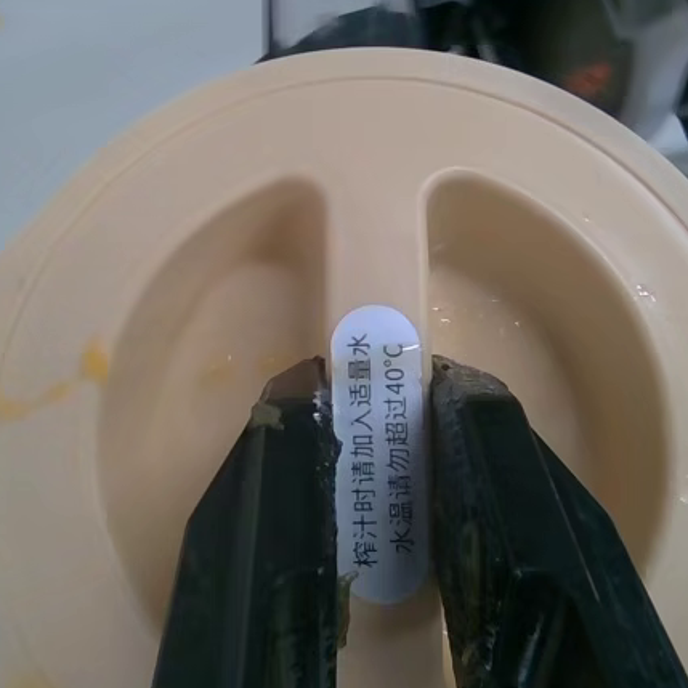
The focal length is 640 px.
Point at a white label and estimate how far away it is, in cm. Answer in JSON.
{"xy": [374, 344], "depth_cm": 9.3}
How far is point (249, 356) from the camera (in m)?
0.114
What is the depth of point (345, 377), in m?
0.092
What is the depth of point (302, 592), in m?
0.060
